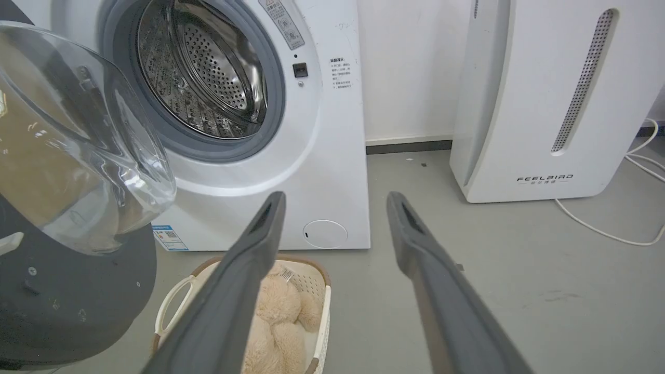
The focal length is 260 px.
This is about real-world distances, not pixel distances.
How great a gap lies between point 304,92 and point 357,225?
329 mm

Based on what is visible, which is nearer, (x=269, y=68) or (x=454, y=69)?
(x=269, y=68)

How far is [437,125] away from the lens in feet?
3.157

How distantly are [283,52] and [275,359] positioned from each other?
0.523 metres

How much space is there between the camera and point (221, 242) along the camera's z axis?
0.707 m

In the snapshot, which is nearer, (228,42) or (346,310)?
(346,310)

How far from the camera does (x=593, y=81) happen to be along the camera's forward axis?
504 mm

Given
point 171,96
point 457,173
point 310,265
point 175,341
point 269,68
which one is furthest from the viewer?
point 457,173

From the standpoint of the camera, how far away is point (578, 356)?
0.443 meters

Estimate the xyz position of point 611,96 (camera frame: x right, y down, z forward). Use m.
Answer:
(0.600, -0.188, 0.516)

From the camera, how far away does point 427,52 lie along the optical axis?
2.657 ft

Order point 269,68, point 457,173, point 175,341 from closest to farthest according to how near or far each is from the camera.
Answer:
point 175,341 → point 269,68 → point 457,173

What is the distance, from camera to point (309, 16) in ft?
1.192

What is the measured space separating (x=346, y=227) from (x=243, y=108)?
1.817 feet

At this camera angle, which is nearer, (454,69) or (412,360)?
(412,360)

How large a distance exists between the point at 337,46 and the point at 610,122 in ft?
2.149

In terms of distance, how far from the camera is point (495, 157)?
2.128 feet

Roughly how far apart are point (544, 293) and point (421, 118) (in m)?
0.646

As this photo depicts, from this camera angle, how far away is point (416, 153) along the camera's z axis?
1.044m

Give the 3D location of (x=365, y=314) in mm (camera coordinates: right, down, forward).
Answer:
(78, 290, 569)

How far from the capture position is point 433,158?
3.275ft

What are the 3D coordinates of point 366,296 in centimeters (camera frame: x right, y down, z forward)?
(8.5, 26.5, 60.0)

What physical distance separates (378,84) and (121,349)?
103.2 cm
